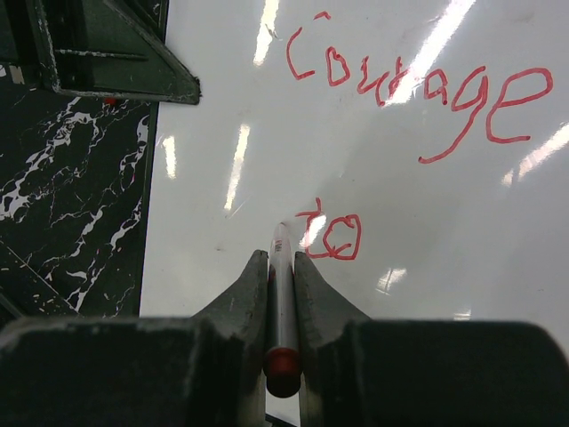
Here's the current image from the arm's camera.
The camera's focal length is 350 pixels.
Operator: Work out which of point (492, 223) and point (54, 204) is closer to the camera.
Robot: Point (492, 223) is nearer the lens.
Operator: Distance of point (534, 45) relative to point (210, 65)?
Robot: It comes to 0.17 m.
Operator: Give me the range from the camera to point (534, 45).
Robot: I'd estimate 0.16 m.
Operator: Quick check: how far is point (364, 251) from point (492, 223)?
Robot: Around 0.07 m, point to point.
